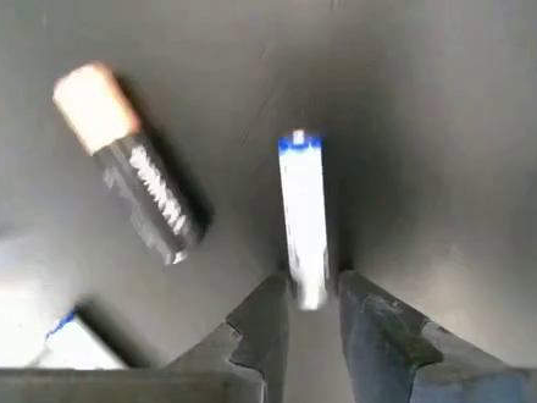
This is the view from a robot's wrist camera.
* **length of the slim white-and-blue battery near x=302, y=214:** 4.8 cm.
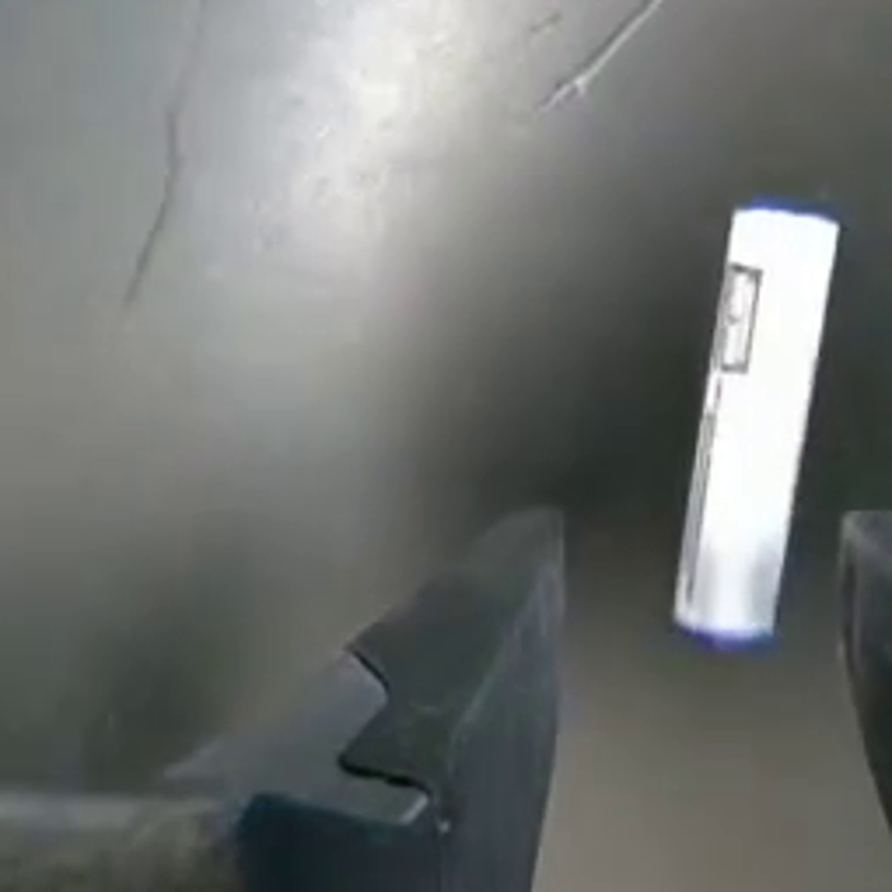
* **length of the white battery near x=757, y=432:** 4.8 cm.
